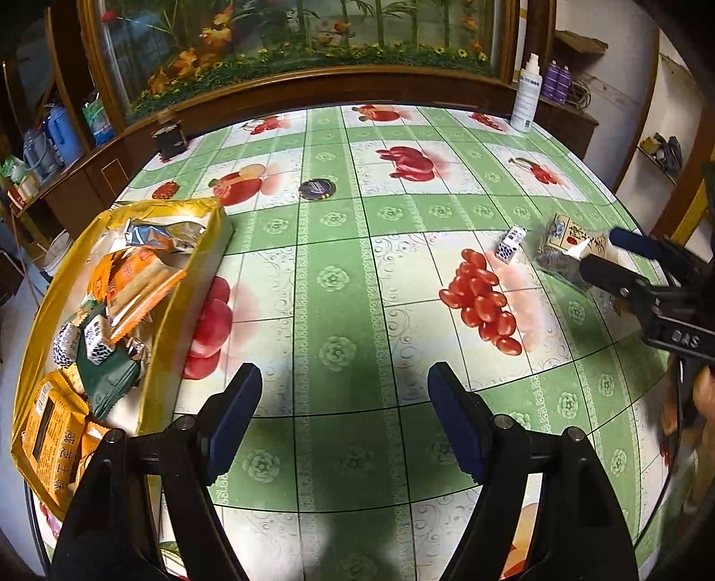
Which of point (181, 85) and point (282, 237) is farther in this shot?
point (181, 85)

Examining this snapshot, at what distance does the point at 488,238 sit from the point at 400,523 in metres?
0.228

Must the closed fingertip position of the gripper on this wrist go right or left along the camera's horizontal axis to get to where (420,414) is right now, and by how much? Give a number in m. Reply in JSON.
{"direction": "right", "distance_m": 0.044}

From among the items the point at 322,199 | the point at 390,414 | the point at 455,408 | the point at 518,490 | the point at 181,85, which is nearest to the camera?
the point at 518,490

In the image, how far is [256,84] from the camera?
80.1 centimetres

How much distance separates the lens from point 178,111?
81.2cm

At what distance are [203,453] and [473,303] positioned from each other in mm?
183

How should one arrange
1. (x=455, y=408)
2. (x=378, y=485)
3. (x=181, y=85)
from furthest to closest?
(x=181, y=85)
(x=378, y=485)
(x=455, y=408)

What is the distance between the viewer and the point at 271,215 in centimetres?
25.0

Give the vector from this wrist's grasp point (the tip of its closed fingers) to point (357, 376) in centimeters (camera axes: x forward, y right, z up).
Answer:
(2.9, 0.8, -1.5)

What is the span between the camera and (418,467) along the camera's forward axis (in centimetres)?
12.6

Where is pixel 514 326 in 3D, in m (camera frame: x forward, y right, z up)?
(0.168, 0.122, -0.024)

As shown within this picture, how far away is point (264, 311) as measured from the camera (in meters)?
0.189

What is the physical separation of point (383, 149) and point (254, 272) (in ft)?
0.766

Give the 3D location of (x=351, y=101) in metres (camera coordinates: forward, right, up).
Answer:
(0.929, 0.029, 0.784)

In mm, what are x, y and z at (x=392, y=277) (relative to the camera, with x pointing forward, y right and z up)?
(199, 35, 12)

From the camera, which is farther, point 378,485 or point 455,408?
point 378,485

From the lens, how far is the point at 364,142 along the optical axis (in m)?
0.332

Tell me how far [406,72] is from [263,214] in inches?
41.32

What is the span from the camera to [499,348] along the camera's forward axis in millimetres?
161

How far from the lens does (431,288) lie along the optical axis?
0.629ft

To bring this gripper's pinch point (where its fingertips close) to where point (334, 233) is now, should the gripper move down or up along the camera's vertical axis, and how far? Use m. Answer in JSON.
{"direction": "up", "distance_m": 0.085}

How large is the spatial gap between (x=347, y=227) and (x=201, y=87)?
1.135m

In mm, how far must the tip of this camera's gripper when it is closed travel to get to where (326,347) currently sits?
42

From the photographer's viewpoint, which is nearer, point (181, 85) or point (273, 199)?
point (273, 199)

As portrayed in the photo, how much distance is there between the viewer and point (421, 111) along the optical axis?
1.338 ft

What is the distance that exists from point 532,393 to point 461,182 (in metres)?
0.231
